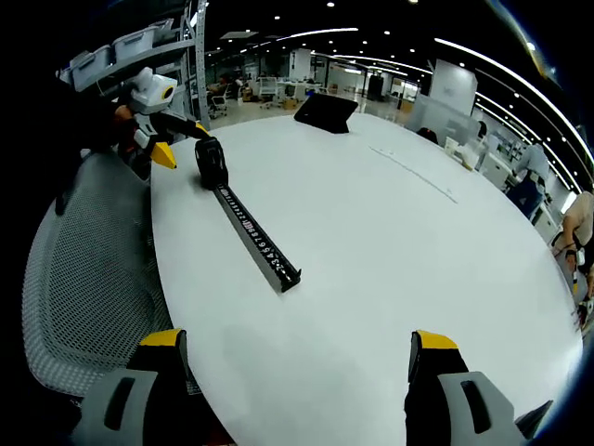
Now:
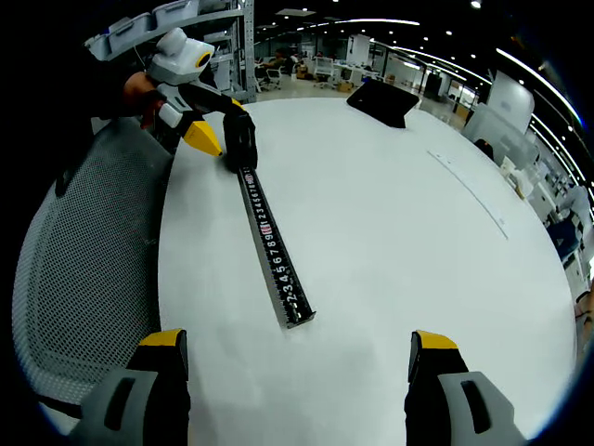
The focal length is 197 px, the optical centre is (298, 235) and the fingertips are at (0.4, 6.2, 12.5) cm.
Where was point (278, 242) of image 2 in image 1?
[267, 241]
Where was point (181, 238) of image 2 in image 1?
[175, 245]
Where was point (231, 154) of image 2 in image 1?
[204, 175]
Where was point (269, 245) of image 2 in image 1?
[260, 246]
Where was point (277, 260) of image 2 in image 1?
[270, 255]
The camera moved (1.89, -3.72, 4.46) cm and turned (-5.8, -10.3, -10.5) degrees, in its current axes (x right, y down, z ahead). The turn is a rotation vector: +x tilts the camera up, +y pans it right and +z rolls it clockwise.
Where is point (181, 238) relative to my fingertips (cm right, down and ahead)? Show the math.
Match in image 1: (175, 245)
Lens distortion: too large to triangulate
Estimated depth ≈ 19.9 cm
Right of the camera ≈ -13.6 cm
Down from the camera ≈ 0.4 cm
Offset = (right, down, depth) - fingertips = (-13.6, 0.4, 19.9) - (0.4, 6.2, 12.5) = (-14.0, -5.8, 7.4) cm
Between the fingers? no
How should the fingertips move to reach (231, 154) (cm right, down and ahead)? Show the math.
Match in image 1: (204, 175)
Lens distortion: too large to triangulate
Estimated depth ≈ 27.2 cm
Right of the camera ≈ -10.3 cm
Down from the camera ≈ -12.3 cm
Offset = (right, down, depth) - fingertips = (-10.3, -12.3, 27.2) - (0.4, 6.2, 12.5) = (-10.7, -18.5, 14.7) cm
Between the fingers? no
